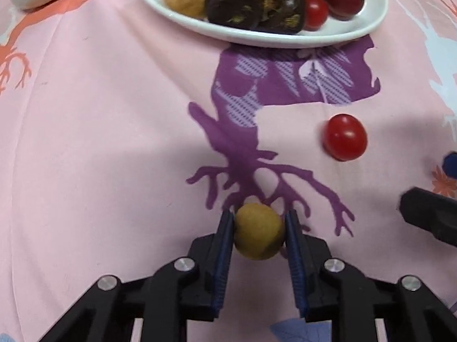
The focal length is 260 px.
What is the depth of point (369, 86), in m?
0.198
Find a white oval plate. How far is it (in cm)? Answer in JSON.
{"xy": [375, 12], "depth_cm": 19.9}
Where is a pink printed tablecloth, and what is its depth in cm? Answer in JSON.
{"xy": [91, 137], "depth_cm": 15.1}
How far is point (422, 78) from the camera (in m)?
0.213
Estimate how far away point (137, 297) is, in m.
0.066
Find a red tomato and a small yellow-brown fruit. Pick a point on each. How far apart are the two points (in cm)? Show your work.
Red tomato: at (346, 137), depth ≈ 15.2 cm
Small yellow-brown fruit: at (259, 231), depth ≈ 11.2 cm
Difference in the image plane ≈ 7.0 cm
Depth difference = 15.2 - 11.2 = 4.0 cm
Total distance = √(difference in the image plane² + depth difference²) = √(7.0² + 4.0²) = 8.1 cm
